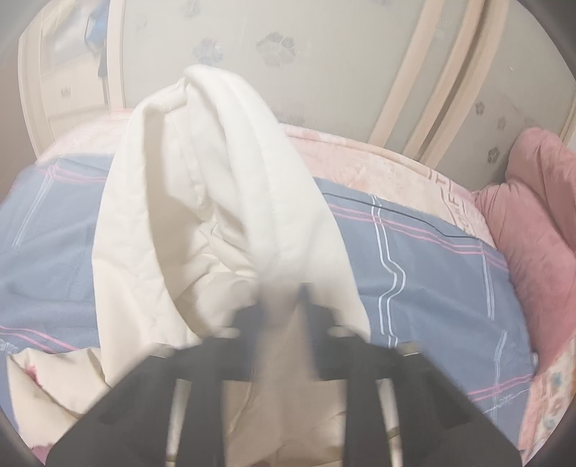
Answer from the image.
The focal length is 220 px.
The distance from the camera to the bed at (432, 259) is 305 mm.
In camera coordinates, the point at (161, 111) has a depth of 154 mm.
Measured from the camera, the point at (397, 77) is 418 mm away.
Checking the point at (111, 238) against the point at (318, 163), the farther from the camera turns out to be the point at (318, 163).
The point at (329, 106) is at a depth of 521 mm.
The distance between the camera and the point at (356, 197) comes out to 344 mm.
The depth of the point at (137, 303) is 123 mm.
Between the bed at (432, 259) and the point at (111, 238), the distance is 415 mm.
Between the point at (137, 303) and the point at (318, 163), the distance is 365 mm.
